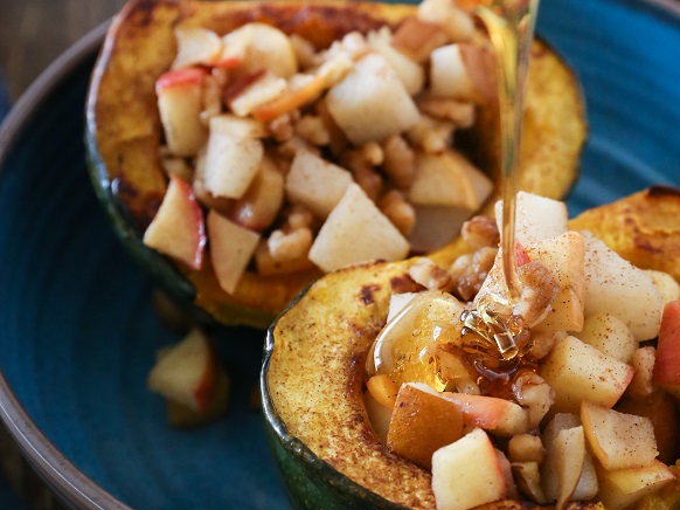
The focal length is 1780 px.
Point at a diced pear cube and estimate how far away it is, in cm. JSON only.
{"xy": [356, 234], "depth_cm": 44.8}
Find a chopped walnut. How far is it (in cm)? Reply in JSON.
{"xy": [471, 271], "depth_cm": 41.5}
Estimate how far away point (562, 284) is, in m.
0.401
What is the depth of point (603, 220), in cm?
43.4
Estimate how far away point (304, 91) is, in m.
0.455
